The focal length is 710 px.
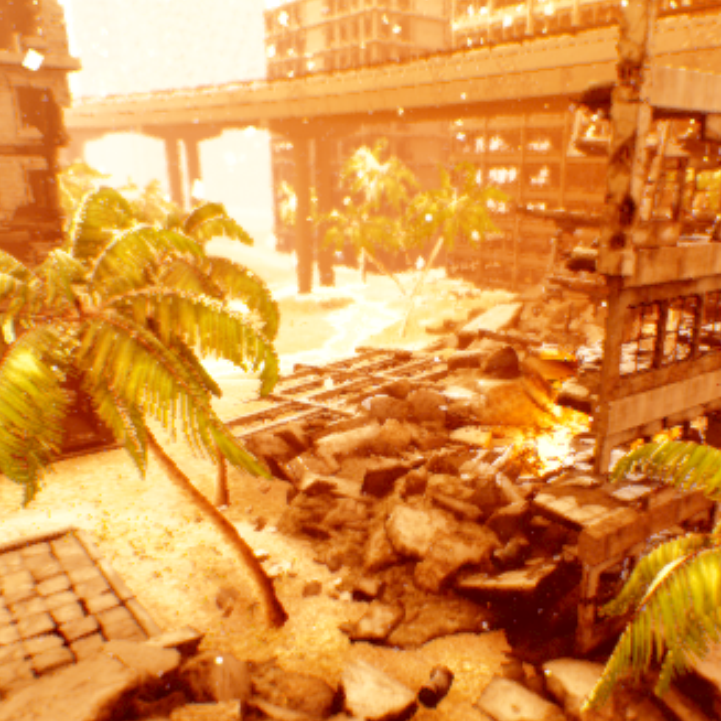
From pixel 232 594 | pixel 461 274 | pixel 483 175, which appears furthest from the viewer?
pixel 461 274

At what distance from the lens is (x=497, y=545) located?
2003 cm

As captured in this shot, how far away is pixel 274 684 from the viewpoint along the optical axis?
15.5 meters

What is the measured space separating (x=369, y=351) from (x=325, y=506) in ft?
79.7

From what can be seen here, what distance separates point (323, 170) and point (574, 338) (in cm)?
4857

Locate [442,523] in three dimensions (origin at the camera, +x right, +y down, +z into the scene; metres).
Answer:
(2.52, 4.94, 20.75)

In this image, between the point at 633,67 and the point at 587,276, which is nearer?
the point at 633,67

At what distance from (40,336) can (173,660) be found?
7601 mm

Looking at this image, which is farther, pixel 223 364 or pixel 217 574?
pixel 223 364

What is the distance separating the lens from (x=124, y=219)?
24.0 meters

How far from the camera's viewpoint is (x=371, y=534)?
21.7 metres

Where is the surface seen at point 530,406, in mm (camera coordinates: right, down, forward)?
(7778, 2165, 31294)

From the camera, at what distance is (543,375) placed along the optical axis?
31.3 metres

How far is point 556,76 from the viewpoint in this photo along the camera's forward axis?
42359mm

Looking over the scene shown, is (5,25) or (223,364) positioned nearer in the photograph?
(5,25)

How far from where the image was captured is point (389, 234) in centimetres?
6525

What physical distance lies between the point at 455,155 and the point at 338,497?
2192 inches

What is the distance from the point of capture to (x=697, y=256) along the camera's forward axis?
566 inches

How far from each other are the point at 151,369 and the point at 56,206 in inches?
857

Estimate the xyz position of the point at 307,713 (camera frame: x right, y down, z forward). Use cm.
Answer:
(-109, 765, 1491)

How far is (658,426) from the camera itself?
15109mm

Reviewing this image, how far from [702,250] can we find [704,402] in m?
3.68

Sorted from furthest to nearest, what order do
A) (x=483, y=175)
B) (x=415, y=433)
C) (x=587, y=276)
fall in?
(x=483, y=175)
(x=587, y=276)
(x=415, y=433)
